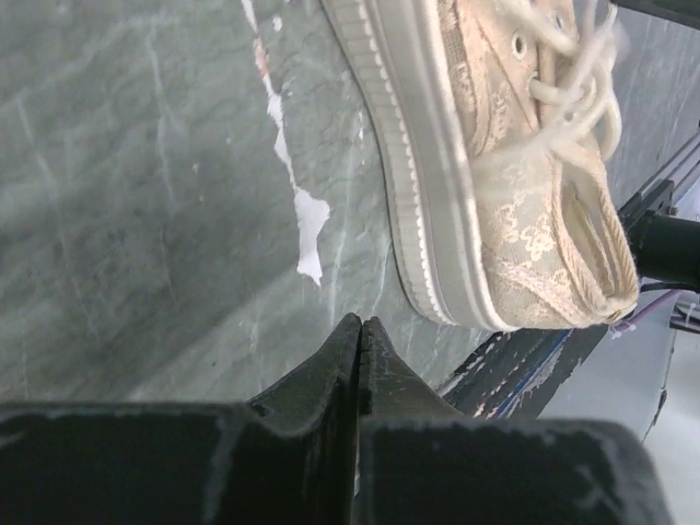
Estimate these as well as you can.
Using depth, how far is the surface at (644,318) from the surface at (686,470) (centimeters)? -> About 84.4 cm
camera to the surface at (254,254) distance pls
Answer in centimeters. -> About 16.3 cm
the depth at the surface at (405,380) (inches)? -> About 3.6 in
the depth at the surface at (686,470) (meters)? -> About 1.115 m
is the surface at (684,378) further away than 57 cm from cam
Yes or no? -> Yes
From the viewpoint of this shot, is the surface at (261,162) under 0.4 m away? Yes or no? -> Yes
